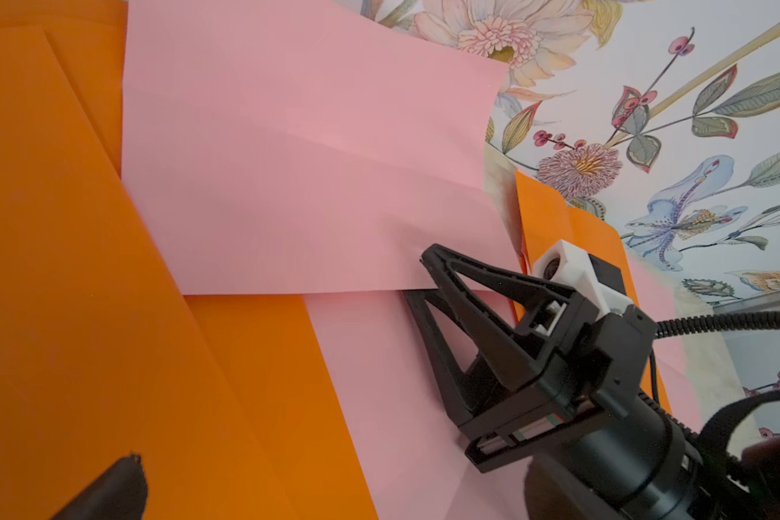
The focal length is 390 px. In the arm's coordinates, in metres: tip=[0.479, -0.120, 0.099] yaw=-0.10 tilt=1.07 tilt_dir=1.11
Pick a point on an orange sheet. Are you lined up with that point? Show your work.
Orange sheet: at (0, 356)
Going straight down, the gripper lands at: (227, 481)
Gap right in the picture ≈ -0.084 m
Gap up in the picture ≈ 0.035 m
Picture right, in the arm's axes = (cos(yaw), sin(yaw)) = (cos(-0.10), sin(-0.10)) = (0.995, -0.100)
Picture up, in the arm's axes = (-sin(yaw), cos(yaw)) = (0.100, 0.995)
Move = gap right × picture right + gap up × picture up = -0.084 × (0.995, -0.100) + 0.035 × (0.100, 0.995) = (-0.080, 0.043) m
Target = tip + move = (0.479, -0.120) + (-0.080, 0.043) = (0.399, -0.077) m
Distance to move = √((-0.080)² + 0.043²) = 0.091 m
Lined up (within 0.02 m)? 0.091 ≥ 0.02, so no
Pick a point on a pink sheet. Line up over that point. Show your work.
Pink sheet: at (304, 122)
Going straight down, the gripper lands at: (227, 481)
Gap right in the picture ≈ 0.022 m
Gap up in the picture ≈ 0.190 m
Picture right, in the arm's axes = (cos(yaw), sin(yaw)) = (cos(-0.10), sin(-0.10)) = (0.995, -0.100)
Picture up, in the arm's axes = (-sin(yaw), cos(yaw)) = (0.100, 0.995)
Move = gap right × picture right + gap up × picture up = 0.022 × (0.995, -0.100) + 0.190 × (0.100, 0.995) = (0.041, 0.187) m
Target = tip + move = (0.479, -0.120) + (0.041, 0.187) = (0.520, 0.067) m
Distance to move = √(0.041² + 0.187²) = 0.191 m
Already lined up (within 0.02 m)? 0.191 ≥ 0.02, so no
